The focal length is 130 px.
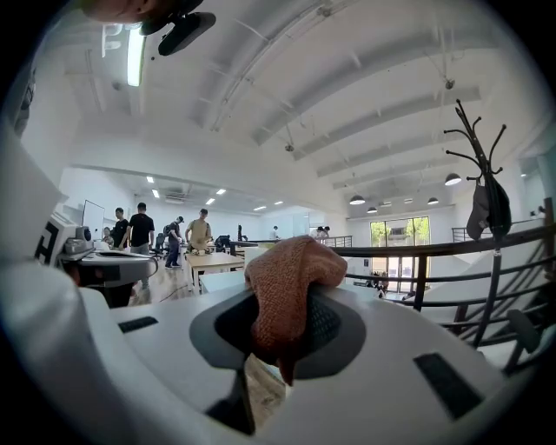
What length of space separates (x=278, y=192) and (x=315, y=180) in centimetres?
195.4

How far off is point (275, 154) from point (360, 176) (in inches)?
132.42

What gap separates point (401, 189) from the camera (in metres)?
4.193

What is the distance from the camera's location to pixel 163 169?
190.2 cm

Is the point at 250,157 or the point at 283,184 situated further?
the point at 283,184

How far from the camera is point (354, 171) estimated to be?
4306mm

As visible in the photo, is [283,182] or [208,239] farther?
[283,182]

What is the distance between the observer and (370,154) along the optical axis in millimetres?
3377

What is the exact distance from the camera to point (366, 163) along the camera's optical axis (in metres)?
3.752

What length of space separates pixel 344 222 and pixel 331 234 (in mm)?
1062

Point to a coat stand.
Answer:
(480, 157)

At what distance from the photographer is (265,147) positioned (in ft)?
11.252

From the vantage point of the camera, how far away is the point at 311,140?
3357 millimetres

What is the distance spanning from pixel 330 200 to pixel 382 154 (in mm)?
2752

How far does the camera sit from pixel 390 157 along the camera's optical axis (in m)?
3.172

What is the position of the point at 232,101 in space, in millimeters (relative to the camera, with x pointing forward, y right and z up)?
(1760, -842, 2036)

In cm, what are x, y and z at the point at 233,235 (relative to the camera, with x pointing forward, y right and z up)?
(569.8, -214.1, -79.7)
